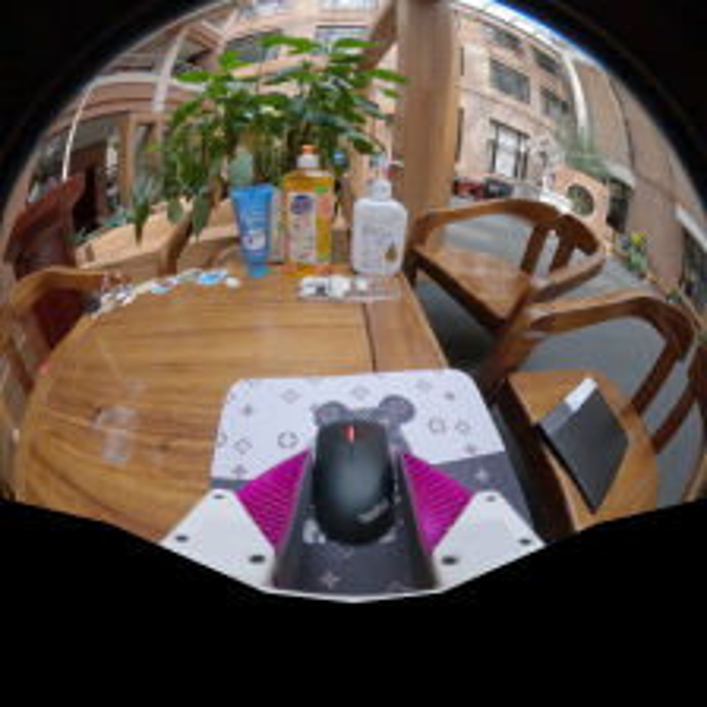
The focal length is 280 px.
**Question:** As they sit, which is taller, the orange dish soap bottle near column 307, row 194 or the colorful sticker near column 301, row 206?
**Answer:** The orange dish soap bottle is taller.

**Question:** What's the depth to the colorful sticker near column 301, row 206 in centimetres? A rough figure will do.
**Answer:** Estimated at 37 cm.

